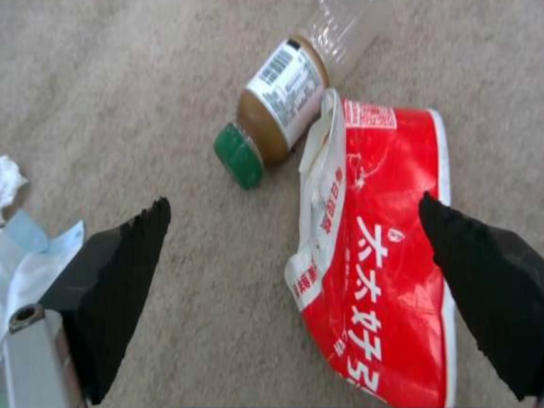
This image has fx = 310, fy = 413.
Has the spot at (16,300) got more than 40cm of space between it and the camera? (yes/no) No.
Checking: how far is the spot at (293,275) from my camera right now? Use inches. 7.1in.
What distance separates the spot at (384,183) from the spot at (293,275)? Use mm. 78mm.
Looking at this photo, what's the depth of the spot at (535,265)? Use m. 0.079m.
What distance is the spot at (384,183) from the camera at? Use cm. 20.3cm.
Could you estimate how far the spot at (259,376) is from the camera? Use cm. 20.1cm.
